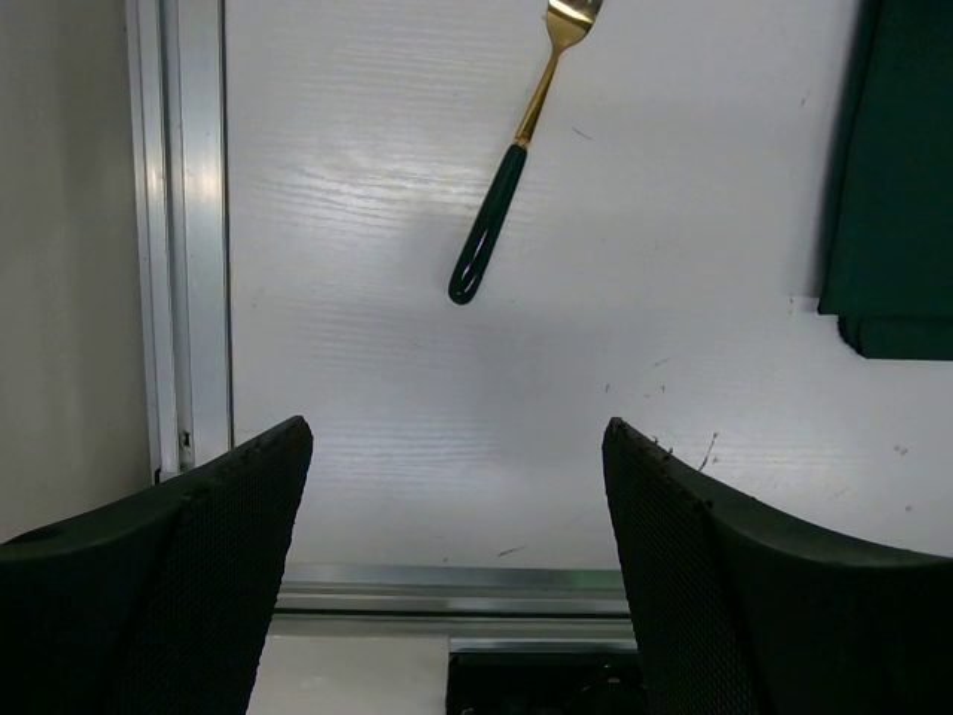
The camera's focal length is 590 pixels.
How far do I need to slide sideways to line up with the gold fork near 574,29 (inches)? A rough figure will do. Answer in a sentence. Relative to the jaws, the side-to-side position of the gold fork near 574,29 is 2in to the right.
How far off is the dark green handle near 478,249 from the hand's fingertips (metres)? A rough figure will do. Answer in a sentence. The dark green handle near 478,249 sits 0.16m from the gripper's fingertips.
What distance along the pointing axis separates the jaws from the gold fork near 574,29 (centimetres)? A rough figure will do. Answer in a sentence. The fingertips would draw level with the gold fork near 574,29 after a forward move of 22cm.
